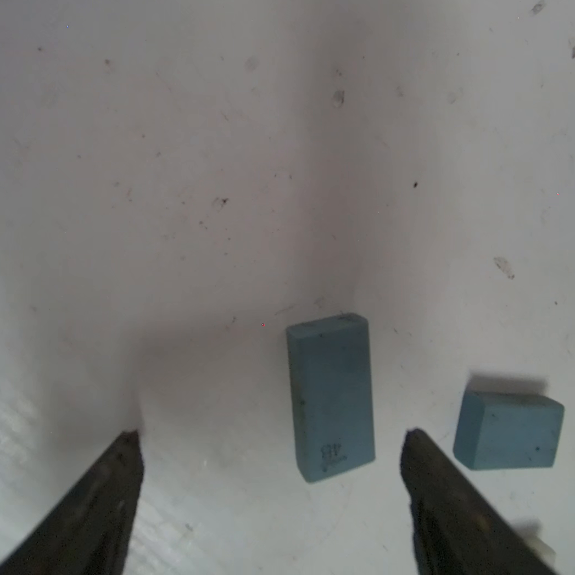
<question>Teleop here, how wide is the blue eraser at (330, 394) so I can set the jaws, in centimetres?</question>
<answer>2.6 centimetres.</answer>
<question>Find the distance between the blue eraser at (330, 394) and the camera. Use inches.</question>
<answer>4.4 inches.</answer>
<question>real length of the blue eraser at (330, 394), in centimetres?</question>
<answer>4.6 centimetres.</answer>
